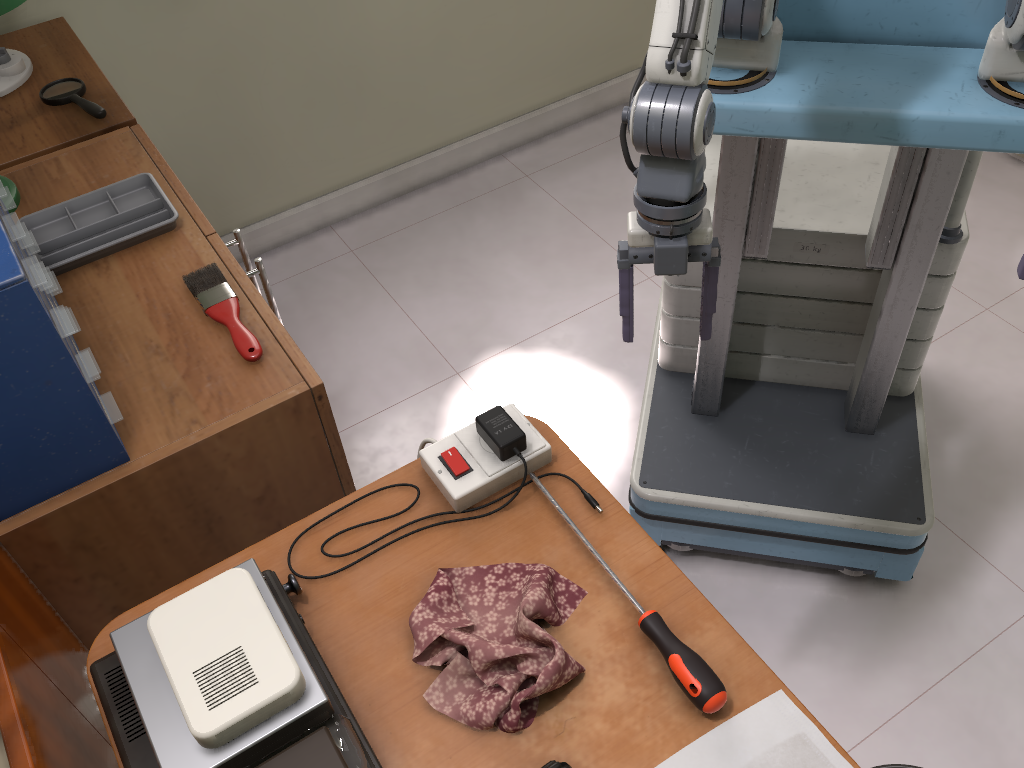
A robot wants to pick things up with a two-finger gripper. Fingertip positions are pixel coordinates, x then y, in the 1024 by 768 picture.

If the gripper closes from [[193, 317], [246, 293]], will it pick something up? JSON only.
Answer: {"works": true}

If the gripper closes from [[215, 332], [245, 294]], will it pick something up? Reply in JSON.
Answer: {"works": true}

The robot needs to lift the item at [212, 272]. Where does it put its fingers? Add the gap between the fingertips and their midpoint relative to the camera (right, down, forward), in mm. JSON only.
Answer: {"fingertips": [[203, 324], [249, 304]], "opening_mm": 69, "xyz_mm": [-403, -98, 1335]}

